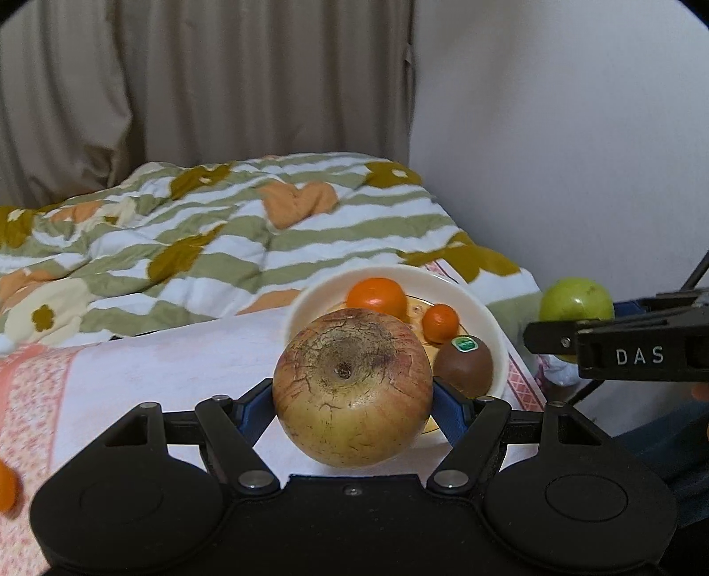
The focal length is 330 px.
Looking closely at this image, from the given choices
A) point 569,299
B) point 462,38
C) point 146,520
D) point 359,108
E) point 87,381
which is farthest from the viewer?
point 359,108

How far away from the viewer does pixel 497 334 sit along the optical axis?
28.6 cm

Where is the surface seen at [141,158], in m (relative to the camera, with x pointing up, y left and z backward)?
(0.612, 0.866, -1.040)

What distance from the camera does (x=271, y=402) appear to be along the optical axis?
0.423 ft

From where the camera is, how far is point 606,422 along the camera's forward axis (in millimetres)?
590

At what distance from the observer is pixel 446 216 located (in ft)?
2.72

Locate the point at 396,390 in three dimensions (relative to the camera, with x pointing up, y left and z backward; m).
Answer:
(-0.029, -0.015, -0.116)

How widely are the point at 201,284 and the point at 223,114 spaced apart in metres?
0.92

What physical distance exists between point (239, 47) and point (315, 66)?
310 millimetres

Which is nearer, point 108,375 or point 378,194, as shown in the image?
point 108,375

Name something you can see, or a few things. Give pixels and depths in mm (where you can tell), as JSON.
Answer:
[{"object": "small orange fruit", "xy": [7, 490]}, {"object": "kiwi", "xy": [463, 361], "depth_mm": 250}, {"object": "white bowl", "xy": [485, 309], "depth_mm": 307}, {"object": "large russet red-yellow apple", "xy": [352, 387], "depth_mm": 117}, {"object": "small mandarin", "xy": [440, 322], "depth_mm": 296}]

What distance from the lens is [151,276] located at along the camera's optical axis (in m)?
0.62

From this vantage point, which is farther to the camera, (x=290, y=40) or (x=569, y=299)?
(x=290, y=40)

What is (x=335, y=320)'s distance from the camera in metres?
0.14

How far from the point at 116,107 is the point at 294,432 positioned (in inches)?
51.10

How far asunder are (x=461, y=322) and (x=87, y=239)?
3.145ft

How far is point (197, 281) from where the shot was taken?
56.6 cm

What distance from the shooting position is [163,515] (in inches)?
1.73
